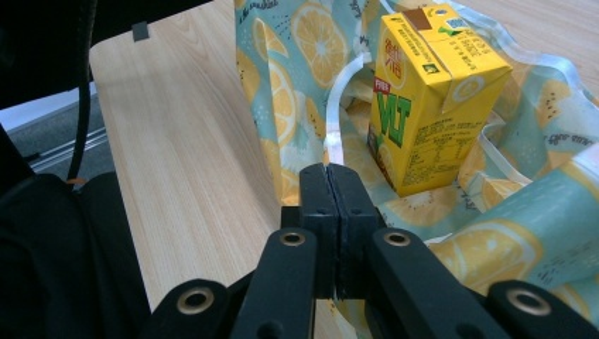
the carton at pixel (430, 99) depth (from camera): 0.142 m
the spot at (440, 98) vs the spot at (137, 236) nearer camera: the spot at (440, 98)
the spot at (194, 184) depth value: 0.252 m
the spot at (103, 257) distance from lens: 0.311 m
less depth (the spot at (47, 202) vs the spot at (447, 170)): the spot at (447, 170)
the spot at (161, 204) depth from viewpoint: 0.244 m
